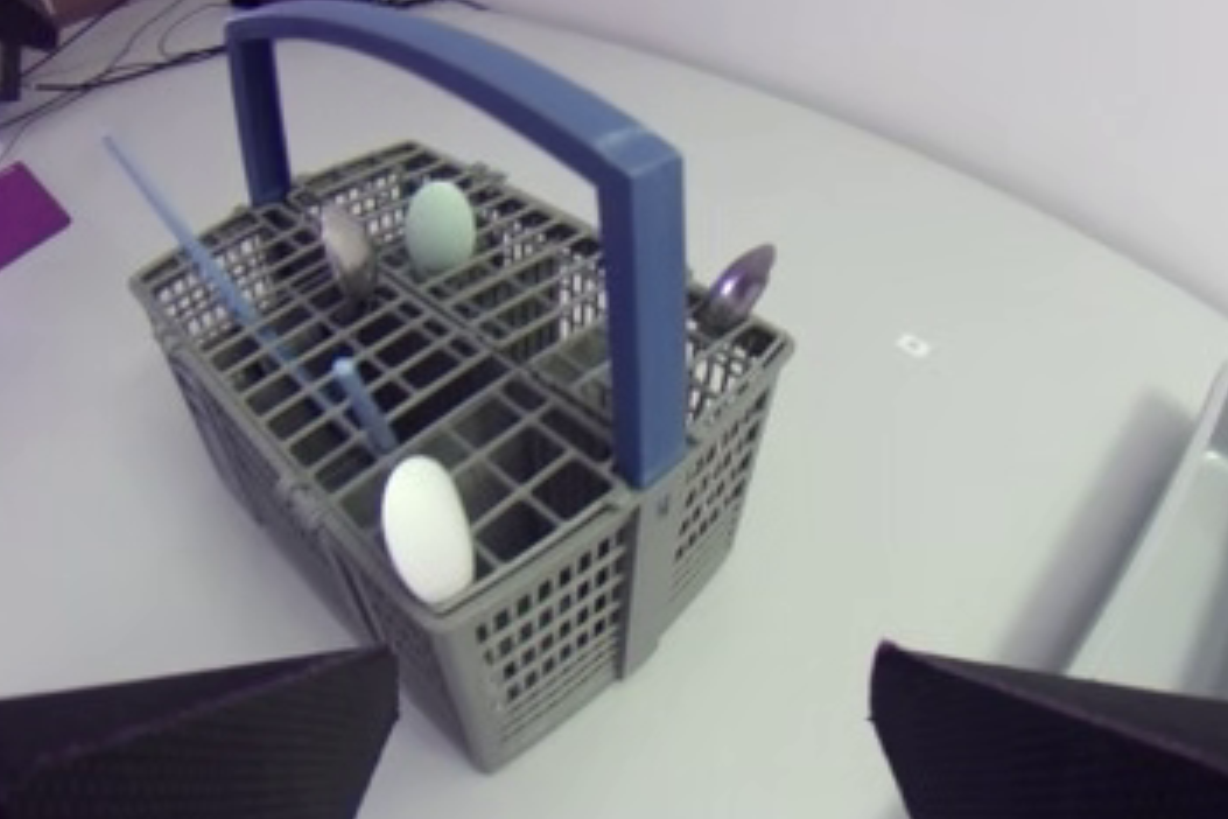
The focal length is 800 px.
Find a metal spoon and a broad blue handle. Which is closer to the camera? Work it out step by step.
Metal spoon: pixel (739, 285), depth ≈ 24.0 cm
Broad blue handle: pixel (554, 113), depth ≈ 15.5 cm
Comparison: 15.5 < 24.0
Answer: broad blue handle
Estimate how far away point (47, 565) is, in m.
0.308
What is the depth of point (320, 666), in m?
0.080
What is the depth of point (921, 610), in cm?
32.7
